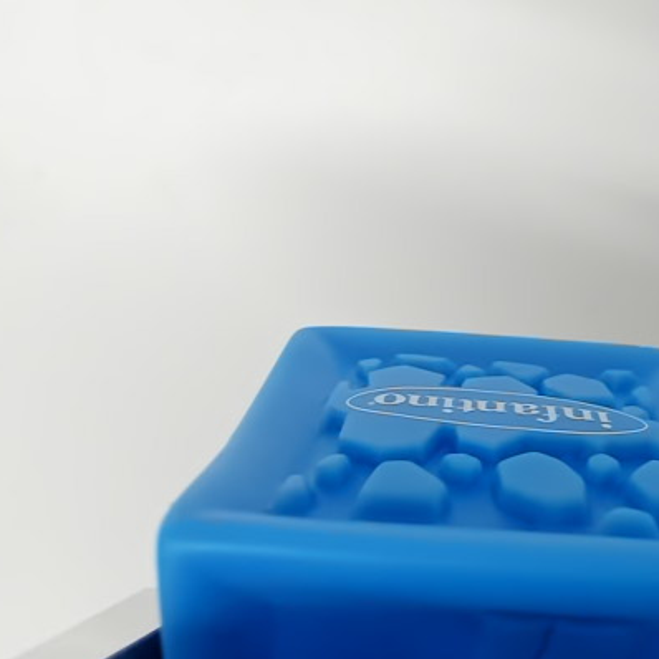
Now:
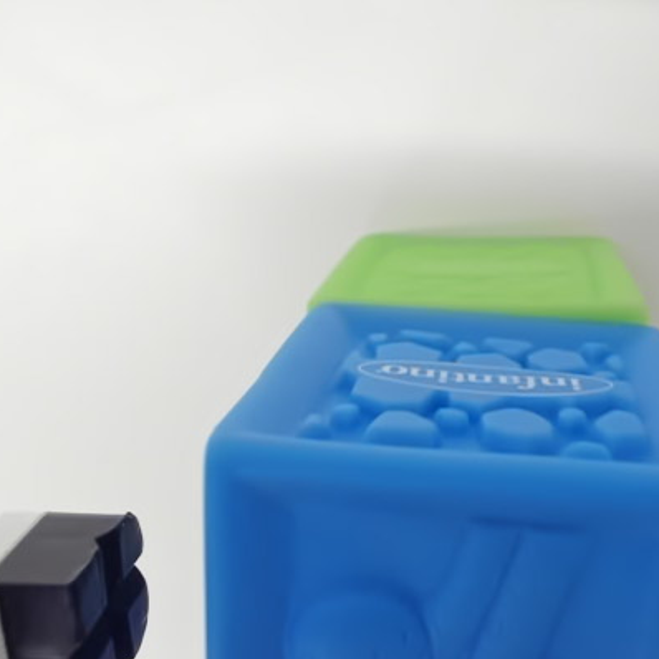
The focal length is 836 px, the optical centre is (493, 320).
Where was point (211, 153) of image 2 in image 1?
out of view
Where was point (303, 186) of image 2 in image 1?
out of view
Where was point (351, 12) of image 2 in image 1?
out of view
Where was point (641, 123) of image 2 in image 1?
out of view
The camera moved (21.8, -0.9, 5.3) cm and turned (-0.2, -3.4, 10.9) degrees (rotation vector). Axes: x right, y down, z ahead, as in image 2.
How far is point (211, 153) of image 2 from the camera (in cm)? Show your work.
Same point in image 1: out of view, so can't triangulate
Depth by eye ≈ 17.0 cm
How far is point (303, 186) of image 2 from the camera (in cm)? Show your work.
Same point in image 1: out of view, so can't triangulate
Depth by eye ≈ 17.2 cm
